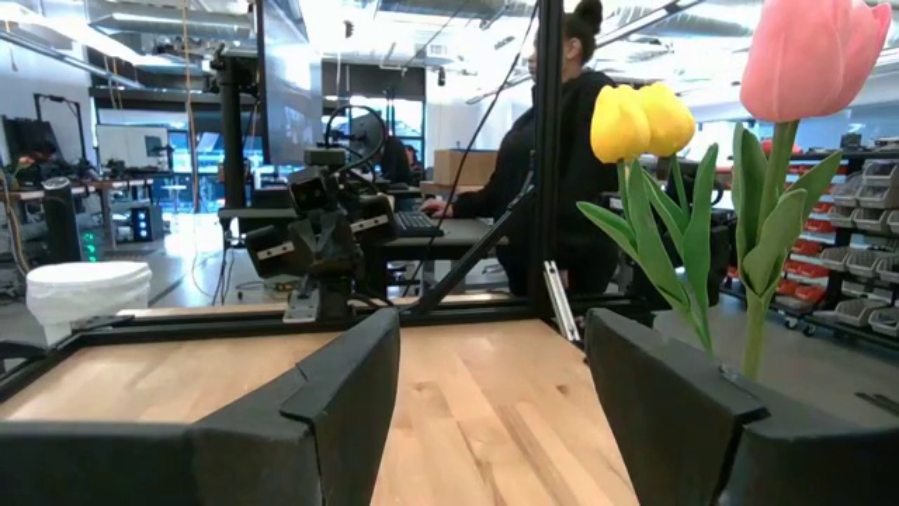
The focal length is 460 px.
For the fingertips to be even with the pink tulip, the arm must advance 7.5 cm.
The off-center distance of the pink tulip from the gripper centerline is 11.5 cm right.
